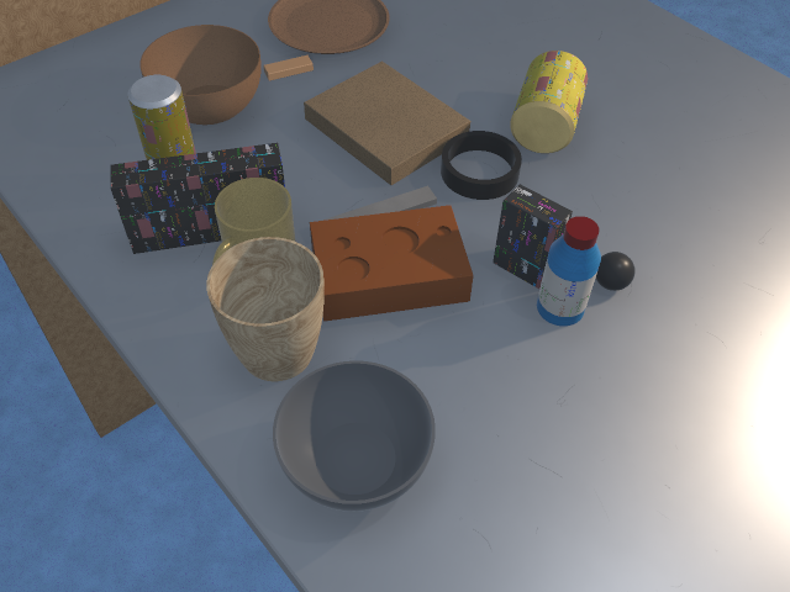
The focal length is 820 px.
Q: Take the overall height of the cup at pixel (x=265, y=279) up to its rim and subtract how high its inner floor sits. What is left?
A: roughly 10.1 centimeters
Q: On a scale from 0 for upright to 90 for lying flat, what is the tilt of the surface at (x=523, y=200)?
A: roughly 90 deg
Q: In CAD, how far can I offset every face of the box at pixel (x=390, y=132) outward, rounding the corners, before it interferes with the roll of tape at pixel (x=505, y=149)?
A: roughly 0.5 centimeters
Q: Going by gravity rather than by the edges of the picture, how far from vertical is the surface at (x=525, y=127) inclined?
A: roughly 0 deg
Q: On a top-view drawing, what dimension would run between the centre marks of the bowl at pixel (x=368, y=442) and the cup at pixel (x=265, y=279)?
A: roughly 13.8 centimeters
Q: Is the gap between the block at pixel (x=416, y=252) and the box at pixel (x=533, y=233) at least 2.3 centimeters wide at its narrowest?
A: yes
